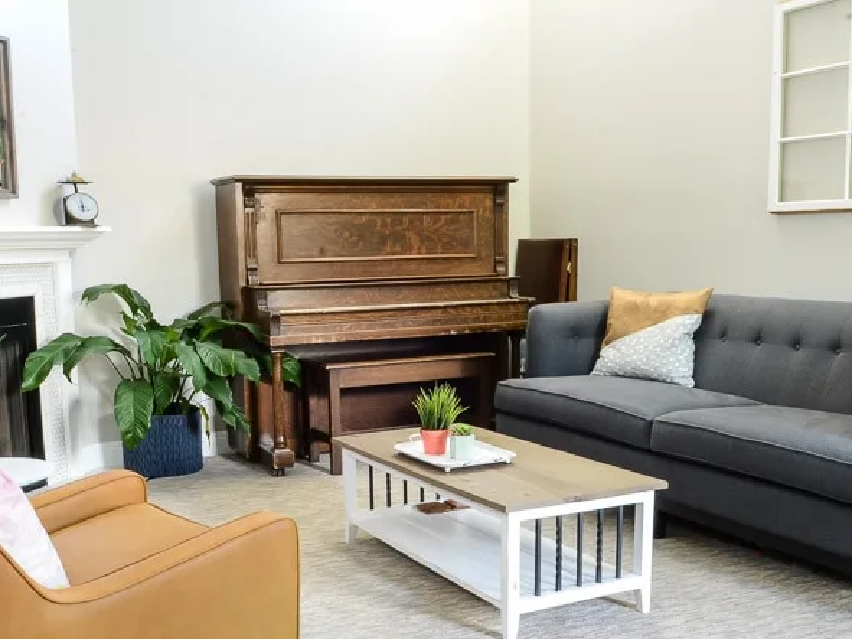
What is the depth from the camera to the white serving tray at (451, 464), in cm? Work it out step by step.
Edges: (395, 452), (515, 455)
True size parallel to the image plane ~ 36.6 cm
Apparent size = sqrt((515 - 395)**2 + (455 - 452)**2) = 120 px
Focal length ~ 1050 px
Depth = focal length * true size / apparent size = 1050 * 36.6 / 120 = 320.2 cm
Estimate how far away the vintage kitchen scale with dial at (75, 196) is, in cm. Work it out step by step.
Edges: (77, 171), (77, 226)
True size parallel to the image plane ~ 24.3 cm
Apparent size = 226 - 171 = 55 px
Depth = focal length * true size / apparent size = 1050 * 24.3 / 55 = 463.9 cm
